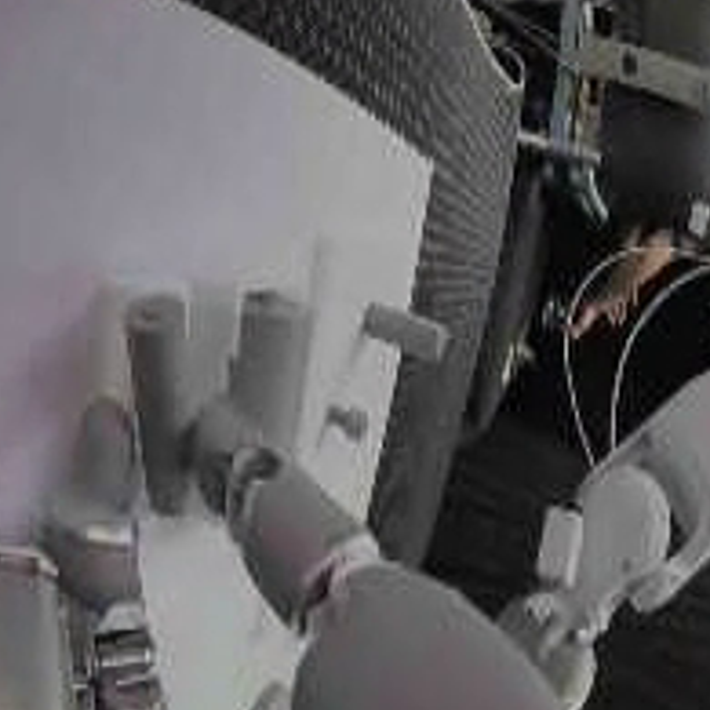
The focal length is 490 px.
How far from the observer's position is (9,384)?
9.2 centimetres

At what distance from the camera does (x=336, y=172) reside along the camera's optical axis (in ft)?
0.733

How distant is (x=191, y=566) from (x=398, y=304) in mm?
212

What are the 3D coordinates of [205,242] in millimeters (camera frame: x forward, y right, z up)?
(150, -44, 30)

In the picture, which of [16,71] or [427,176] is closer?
[16,71]

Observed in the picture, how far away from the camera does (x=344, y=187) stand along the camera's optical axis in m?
0.233

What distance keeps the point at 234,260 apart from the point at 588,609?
0.375m

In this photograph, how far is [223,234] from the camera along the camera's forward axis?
0.158 m

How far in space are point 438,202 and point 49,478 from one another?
0.348 m

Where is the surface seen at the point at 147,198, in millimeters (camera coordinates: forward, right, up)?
(125, -53, 36)

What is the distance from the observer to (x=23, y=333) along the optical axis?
94 millimetres

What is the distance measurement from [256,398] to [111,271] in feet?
0.175

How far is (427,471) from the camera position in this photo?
63.7cm

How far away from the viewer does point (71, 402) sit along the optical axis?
0.110 m

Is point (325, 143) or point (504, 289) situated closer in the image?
point (325, 143)

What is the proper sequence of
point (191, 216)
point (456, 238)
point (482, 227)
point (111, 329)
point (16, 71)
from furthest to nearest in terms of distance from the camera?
point (482, 227) > point (456, 238) > point (191, 216) > point (111, 329) > point (16, 71)

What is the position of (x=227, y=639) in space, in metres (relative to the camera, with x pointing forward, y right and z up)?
(0.216, -0.060, -0.111)

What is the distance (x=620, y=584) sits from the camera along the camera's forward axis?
1.218 ft

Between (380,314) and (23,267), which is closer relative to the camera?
(23,267)

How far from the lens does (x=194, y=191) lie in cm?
14.2

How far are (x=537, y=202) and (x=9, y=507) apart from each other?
1616 mm

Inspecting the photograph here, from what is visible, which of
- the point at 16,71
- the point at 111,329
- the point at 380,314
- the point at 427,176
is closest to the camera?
the point at 16,71

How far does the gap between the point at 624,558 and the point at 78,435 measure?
412mm
